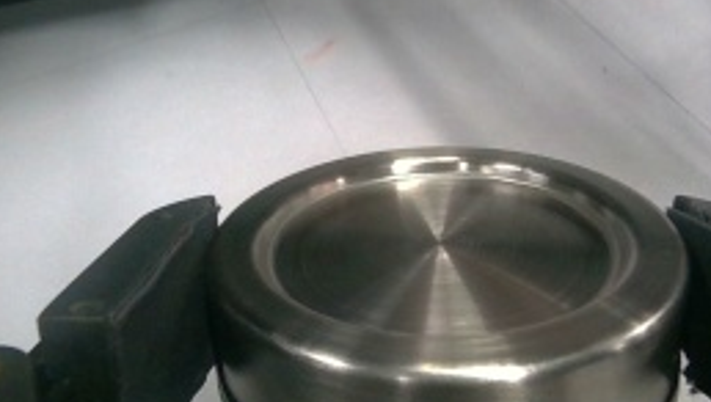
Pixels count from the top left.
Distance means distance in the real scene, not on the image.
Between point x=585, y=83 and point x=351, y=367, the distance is 0.142m.
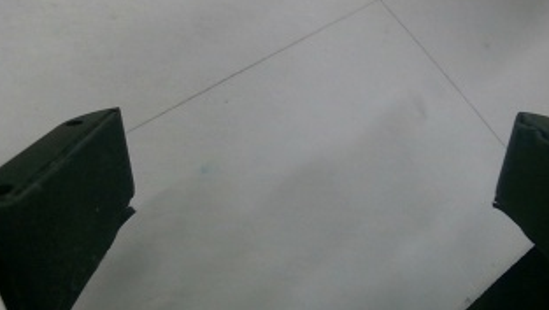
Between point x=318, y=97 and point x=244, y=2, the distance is 0.048m.
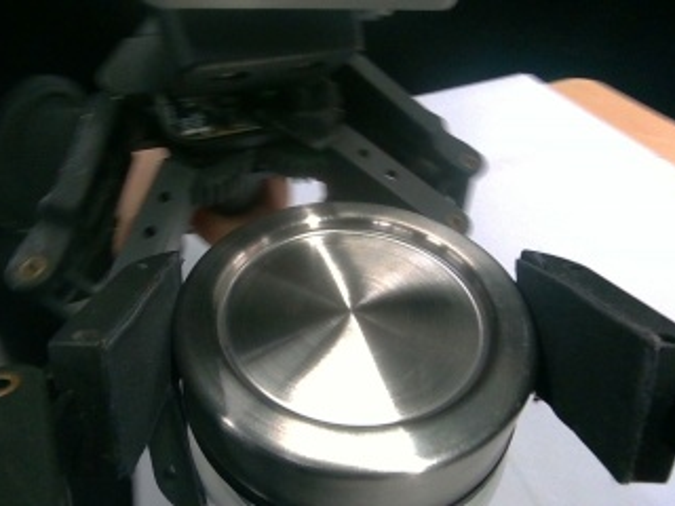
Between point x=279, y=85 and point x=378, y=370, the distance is 0.076m.
